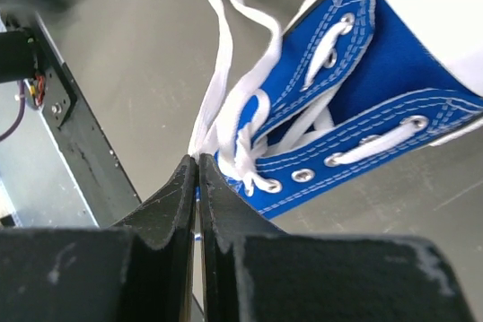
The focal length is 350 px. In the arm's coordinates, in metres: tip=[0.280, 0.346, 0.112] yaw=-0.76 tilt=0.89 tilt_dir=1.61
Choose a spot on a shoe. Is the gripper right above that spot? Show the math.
Shoe: pixel (380, 72)
Going straight down, the gripper lands at: (236, 143)
Error right in the image: about 0.053 m
Error up in the image: about 0.038 m
Image right, in the arm's axes = (cos(yaw), sin(yaw)) = (cos(-0.76), sin(-0.76)) = (0.725, -0.689)
Image up, in the arm's axes = (-sin(yaw), cos(yaw)) = (0.689, 0.725)
Move = error right * image right + error up * image up = 0.053 * (0.725, -0.689) + 0.038 * (0.689, 0.725) = (0.065, -0.009) m
Target = tip + move = (0.280, 0.346) + (0.065, -0.009) = (0.345, 0.337) m
Length of the move = sqrt(0.065^2 + (-0.009)^2) = 0.066 m
Lined up (within 0.02 m)? 0.066 >= 0.02, so no
